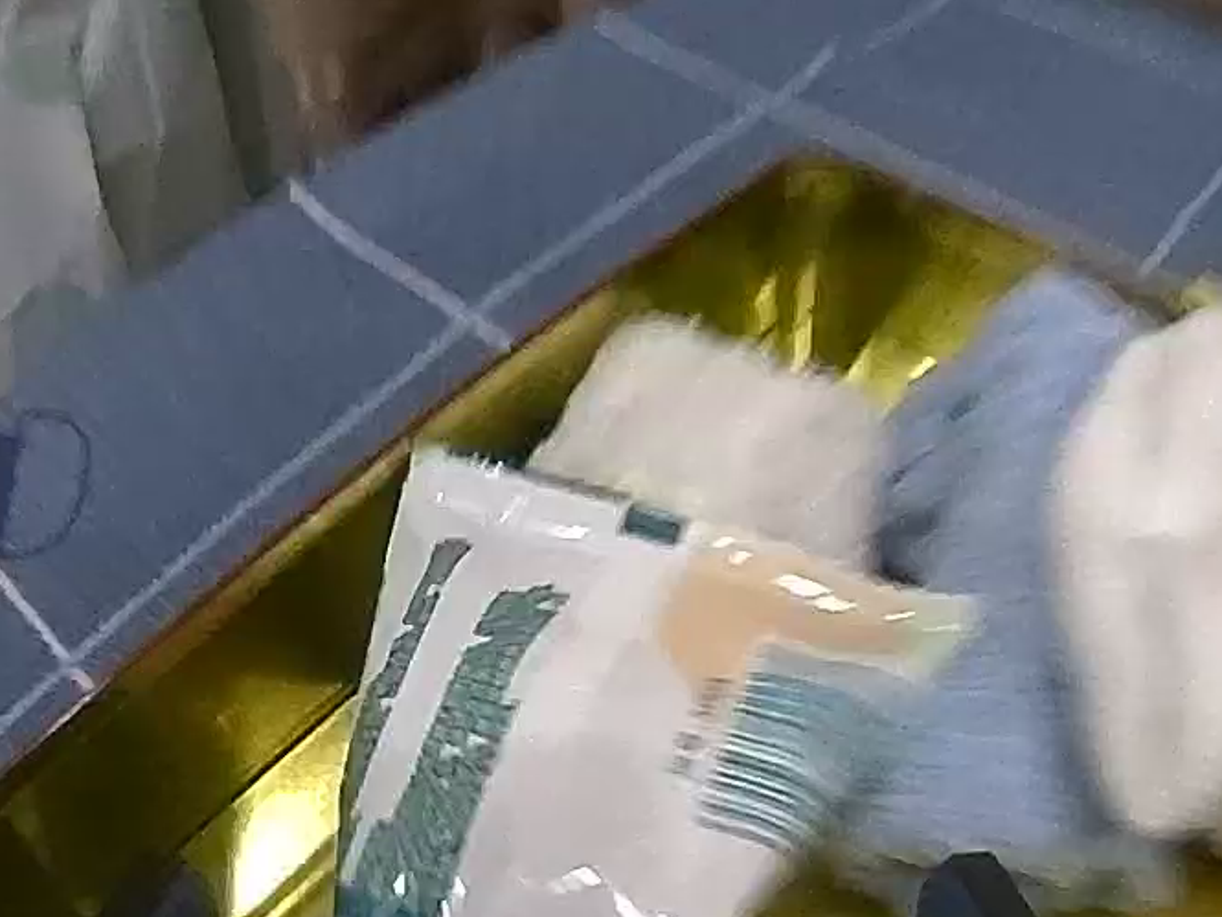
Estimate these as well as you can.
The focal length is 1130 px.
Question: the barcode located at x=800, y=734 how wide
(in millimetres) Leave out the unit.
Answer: 19

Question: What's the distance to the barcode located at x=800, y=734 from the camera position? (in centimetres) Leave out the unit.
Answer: 14.5

